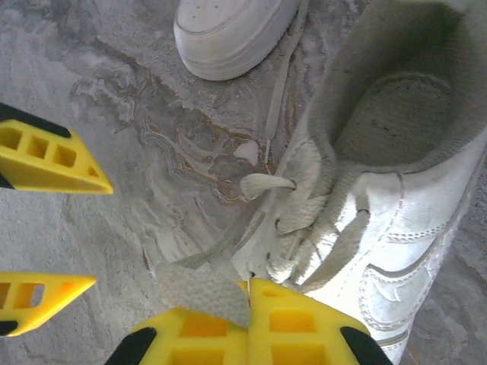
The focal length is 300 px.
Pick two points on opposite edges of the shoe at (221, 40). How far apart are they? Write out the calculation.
Physical size ≈ 8.4 cm
Edge pixels: (176, 40), (278, 40)
Apparent size = 278 - 176 = 102 px
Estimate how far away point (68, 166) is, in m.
0.165
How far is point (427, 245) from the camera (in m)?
0.111
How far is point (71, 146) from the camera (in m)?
0.157
